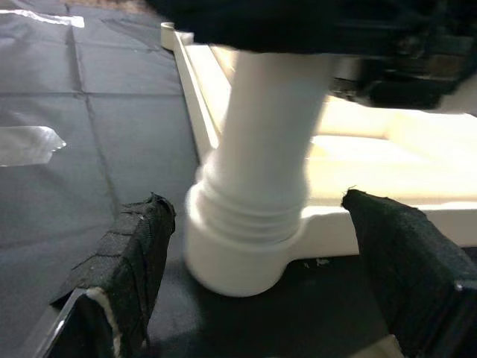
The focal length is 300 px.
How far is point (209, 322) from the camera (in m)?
0.141
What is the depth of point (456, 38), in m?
0.081
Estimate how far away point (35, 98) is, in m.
0.284
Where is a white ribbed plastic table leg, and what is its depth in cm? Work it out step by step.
Pixel: (246, 201)
Edge pixels: (206, 161), (305, 181)
Apparent size = √((305 - 206)² + (181 - 161)²) = 101 px
Actual size ≈ 4.1 cm
Depth = focal length × actual size / apparent size = 300 × 4.1 / 101 = 12.2 cm
